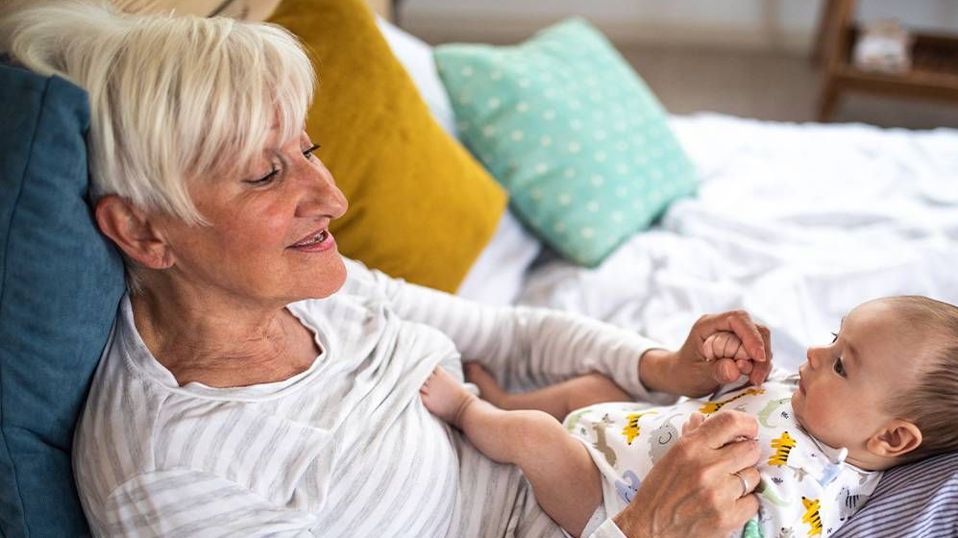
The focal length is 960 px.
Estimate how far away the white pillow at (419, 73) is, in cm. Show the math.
Endpoints: (379, 17), (454, 138)
Actual span ≈ 29.5 cm
Span in the image = sqrt((454 - 379)^2 + (138 - 17)^2) = 142 px
Depth = focal length * actual span / span in the image = 960 * 29.5 / 142 = 199.4 cm
